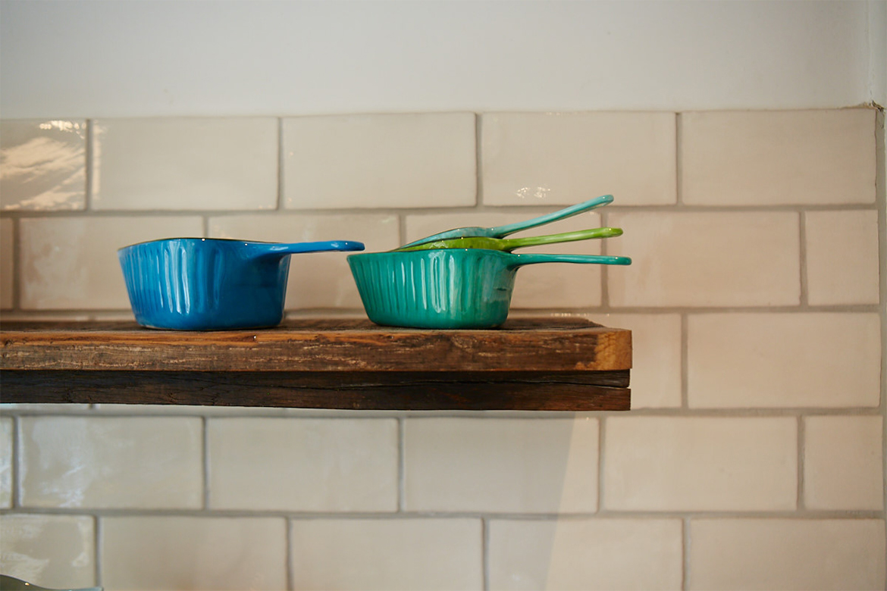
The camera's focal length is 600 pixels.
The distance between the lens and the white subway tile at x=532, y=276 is 52 cm.
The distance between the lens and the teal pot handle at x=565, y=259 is 38 cm.
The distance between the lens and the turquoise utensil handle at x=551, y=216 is 41 cm.
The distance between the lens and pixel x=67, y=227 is 53 cm.
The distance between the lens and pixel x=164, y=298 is 39 cm.
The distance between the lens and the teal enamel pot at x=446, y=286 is 37 cm.
